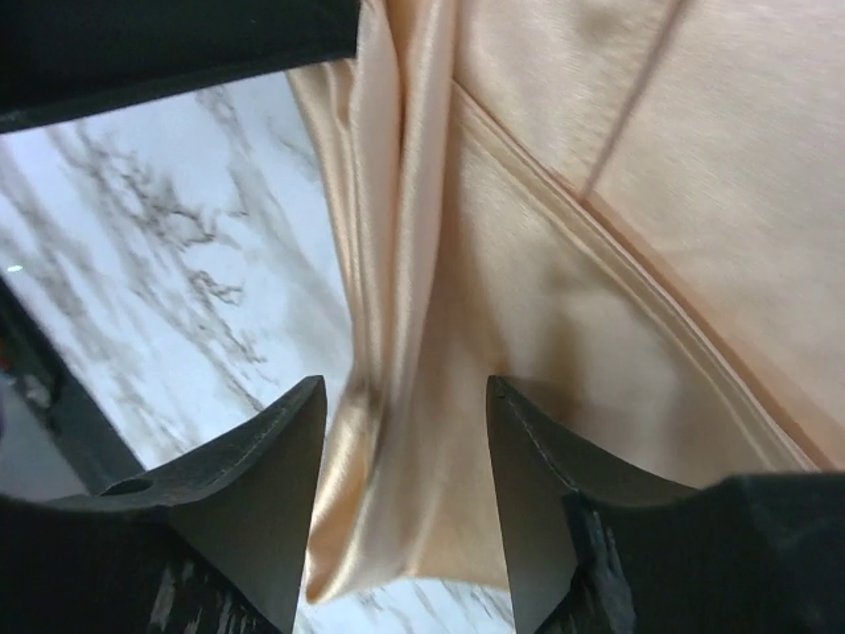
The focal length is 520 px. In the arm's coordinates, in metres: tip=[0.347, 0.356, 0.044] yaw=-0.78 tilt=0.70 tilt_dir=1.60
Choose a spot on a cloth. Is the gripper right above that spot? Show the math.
Cloth: pixel (585, 192)
Spot straight below the gripper: (413, 381)
Offset right in the image ≈ 0.040 m
Offset up in the image ≈ 0.056 m
Image right, in the arm's axes = (cos(yaw), sin(yaw)) = (cos(-0.78), sin(-0.78)) = (0.711, -0.703)
Image up, in the arm's axes = (-sin(yaw), cos(yaw)) = (0.703, 0.711)
Move = offset right * image right + offset up * image up = 0.040 * (0.711, -0.703) + 0.056 * (0.703, 0.711) = (0.068, 0.012) m
Goal = tip + move = (0.347, 0.356) + (0.068, 0.012) = (0.415, 0.368) m
Distance to move = sqrt(0.068^2 + 0.012^2) = 0.069 m
Lined up (within 0.02 m)? 0.069 >= 0.02, so no
